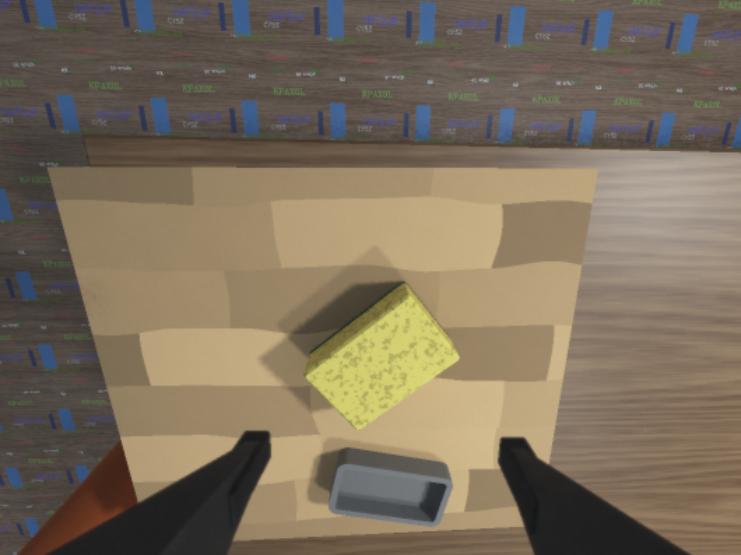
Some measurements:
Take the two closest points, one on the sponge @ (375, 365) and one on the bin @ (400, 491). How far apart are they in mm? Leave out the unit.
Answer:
47
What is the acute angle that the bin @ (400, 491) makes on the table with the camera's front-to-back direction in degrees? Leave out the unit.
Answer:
75
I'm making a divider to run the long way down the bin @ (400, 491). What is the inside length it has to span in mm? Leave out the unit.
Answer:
93
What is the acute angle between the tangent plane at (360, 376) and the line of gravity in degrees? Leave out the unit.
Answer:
90
